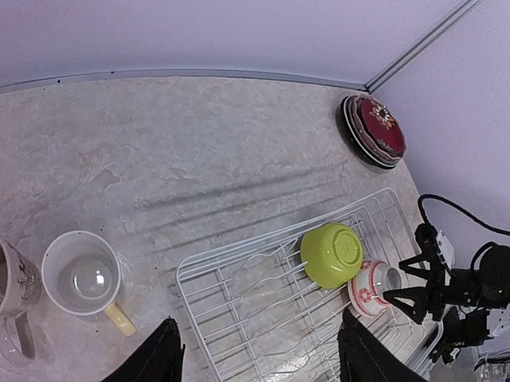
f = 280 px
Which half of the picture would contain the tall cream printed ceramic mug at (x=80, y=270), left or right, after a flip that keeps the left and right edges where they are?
left
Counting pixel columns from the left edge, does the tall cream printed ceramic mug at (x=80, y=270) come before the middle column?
yes
